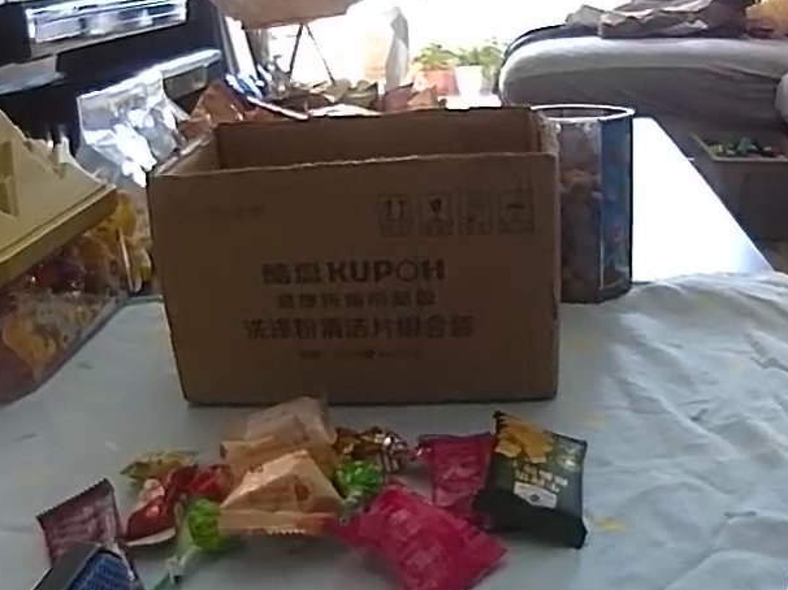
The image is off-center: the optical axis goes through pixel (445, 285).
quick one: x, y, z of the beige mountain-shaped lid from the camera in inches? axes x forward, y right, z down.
(18.4, -11.9, -0.9)
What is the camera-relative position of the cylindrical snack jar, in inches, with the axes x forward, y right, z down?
(22.6, 3.8, -2.7)
